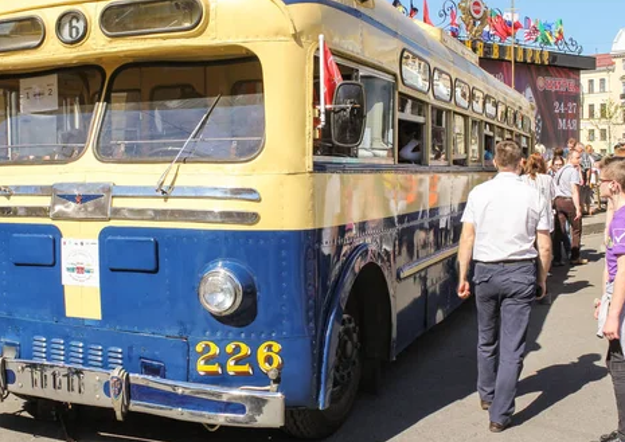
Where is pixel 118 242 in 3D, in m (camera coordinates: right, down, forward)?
(-1.06, 0.12, 4.36)

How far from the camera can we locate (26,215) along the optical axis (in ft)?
15.1

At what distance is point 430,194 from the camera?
6718mm

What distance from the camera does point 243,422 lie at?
3.97 m

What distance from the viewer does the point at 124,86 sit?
4547 mm

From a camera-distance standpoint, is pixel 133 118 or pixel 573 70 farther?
pixel 573 70

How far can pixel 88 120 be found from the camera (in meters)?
4.62

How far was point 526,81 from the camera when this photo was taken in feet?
118

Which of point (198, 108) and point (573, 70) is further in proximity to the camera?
point (573, 70)

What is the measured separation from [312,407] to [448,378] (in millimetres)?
2441

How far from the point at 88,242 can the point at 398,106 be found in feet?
7.92

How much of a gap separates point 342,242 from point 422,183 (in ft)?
6.50

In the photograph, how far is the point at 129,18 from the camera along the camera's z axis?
4.31m

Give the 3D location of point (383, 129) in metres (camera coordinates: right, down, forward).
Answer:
(0.49, -0.62, 5.46)

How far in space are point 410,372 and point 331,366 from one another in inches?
93.8

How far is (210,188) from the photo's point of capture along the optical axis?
13.7ft

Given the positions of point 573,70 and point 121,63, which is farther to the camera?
point 573,70

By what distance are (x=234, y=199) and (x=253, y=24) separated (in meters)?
0.91

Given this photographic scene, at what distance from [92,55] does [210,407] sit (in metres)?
2.06

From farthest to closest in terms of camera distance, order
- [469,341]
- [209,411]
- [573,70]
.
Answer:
[573,70]
[469,341]
[209,411]

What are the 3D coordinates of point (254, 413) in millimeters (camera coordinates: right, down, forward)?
(-286, 950, 3956)

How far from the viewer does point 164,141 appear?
14.5 feet

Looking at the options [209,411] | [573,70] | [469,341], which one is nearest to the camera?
[209,411]
